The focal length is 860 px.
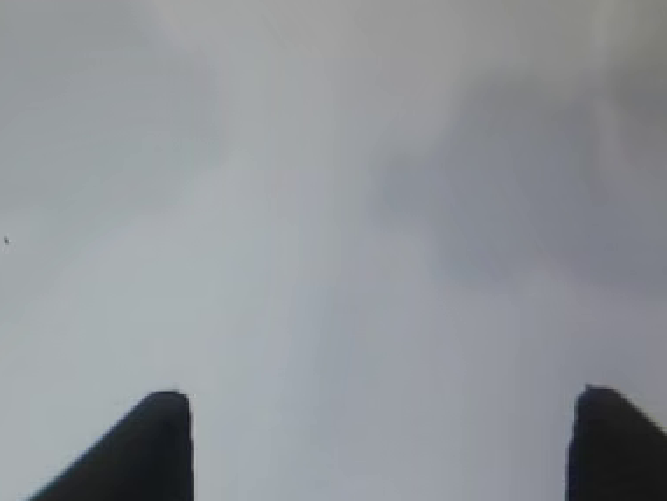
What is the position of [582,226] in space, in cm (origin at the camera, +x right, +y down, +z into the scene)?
(7.4, -0.7, 25.3)

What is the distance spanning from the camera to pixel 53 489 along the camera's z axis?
0.304ft

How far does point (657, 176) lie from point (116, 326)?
16.4cm

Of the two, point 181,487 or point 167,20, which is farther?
point 167,20

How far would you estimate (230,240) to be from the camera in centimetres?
25.0

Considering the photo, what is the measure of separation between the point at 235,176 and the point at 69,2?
0.226ft

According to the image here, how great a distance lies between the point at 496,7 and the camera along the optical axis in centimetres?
25.4

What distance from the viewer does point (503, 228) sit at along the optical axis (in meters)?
0.25

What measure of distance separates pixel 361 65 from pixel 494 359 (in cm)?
9.5

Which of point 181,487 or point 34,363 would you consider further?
point 34,363

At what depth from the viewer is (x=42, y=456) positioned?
0.807ft

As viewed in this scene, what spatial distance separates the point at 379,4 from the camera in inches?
9.98

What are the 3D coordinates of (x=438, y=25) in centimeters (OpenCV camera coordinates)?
(3.1, -6.7, 25.4)

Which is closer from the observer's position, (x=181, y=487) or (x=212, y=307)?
(x=181, y=487)

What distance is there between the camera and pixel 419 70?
9.96 inches

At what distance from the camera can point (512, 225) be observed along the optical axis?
0.25m

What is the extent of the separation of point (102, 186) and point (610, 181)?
148 millimetres

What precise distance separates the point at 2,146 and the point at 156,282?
0.06 m

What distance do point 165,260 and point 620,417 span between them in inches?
6.52

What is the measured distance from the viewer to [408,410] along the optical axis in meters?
0.25

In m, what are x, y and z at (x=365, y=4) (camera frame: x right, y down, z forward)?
(0.009, -0.073, 0.253)
